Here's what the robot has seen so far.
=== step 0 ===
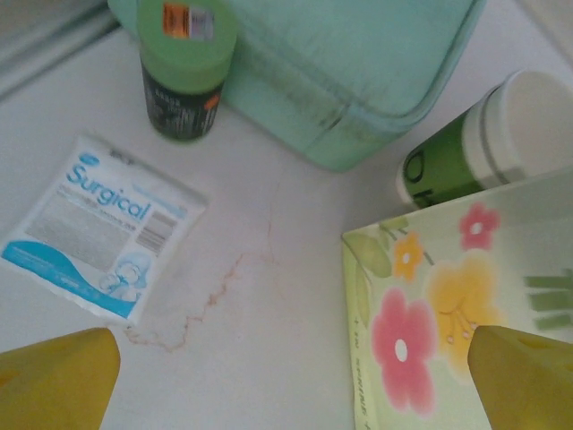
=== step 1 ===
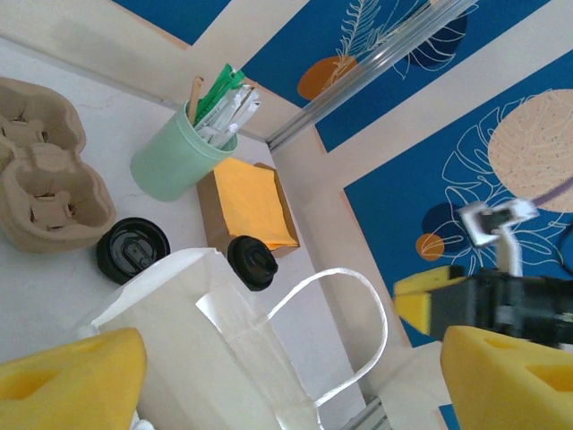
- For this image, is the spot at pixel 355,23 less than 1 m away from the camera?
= Yes.
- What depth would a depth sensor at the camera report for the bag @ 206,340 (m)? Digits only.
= 0.305
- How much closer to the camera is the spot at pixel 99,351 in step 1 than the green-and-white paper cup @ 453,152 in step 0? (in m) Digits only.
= 0.173
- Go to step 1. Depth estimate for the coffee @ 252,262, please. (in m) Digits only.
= 0.517
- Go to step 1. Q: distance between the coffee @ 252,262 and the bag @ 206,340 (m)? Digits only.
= 0.216
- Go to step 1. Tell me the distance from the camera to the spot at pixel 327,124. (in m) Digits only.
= 0.974
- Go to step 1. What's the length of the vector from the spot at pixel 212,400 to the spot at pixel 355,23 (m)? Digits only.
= 0.769
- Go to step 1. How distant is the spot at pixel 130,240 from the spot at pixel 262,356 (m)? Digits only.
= 0.292
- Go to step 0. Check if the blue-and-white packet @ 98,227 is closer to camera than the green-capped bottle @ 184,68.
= No.
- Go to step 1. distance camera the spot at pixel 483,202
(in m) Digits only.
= 0.731
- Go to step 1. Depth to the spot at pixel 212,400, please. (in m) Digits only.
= 0.323
